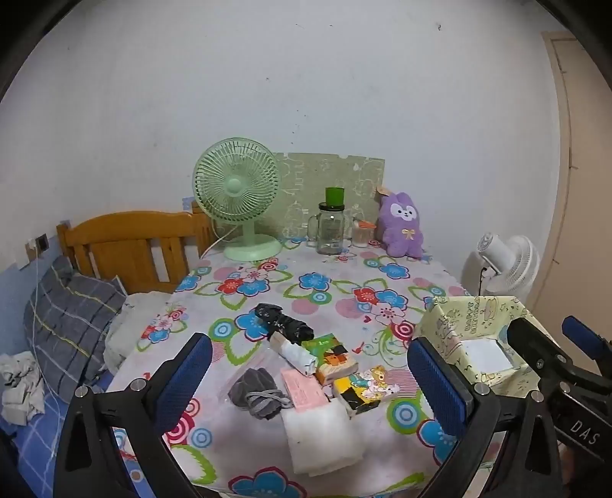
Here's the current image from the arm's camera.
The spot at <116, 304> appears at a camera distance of 68cm.
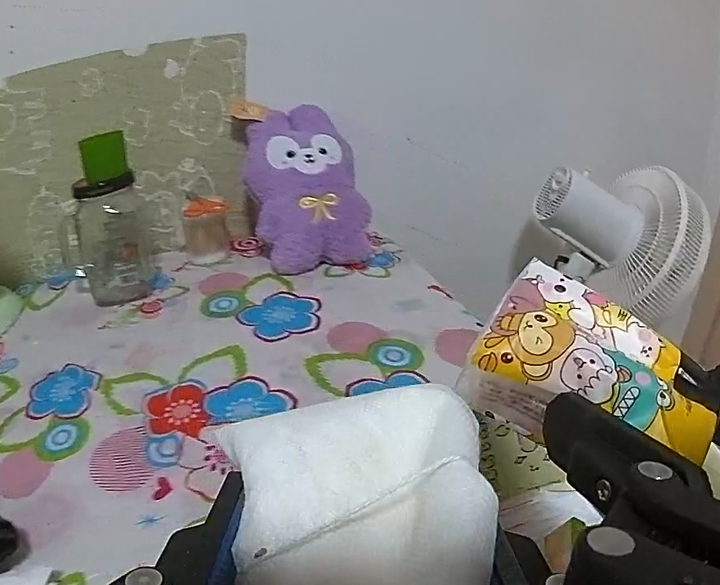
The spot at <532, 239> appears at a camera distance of 89cm.
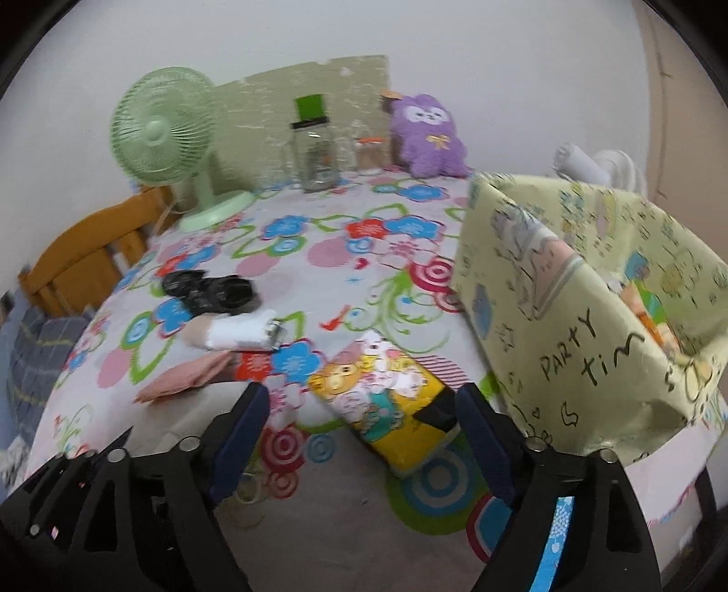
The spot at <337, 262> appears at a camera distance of 28cm.
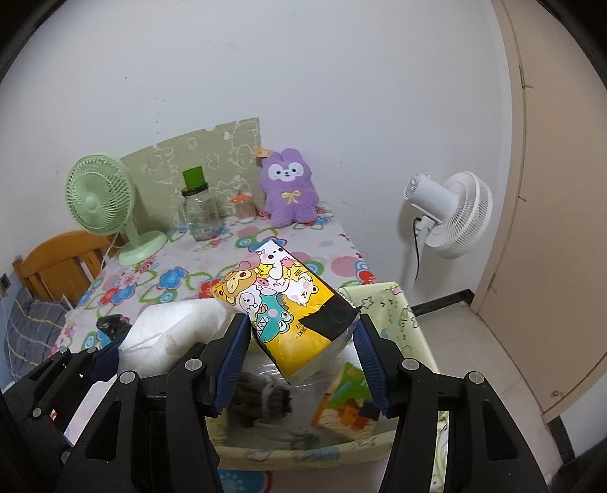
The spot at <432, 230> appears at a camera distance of 65cm.
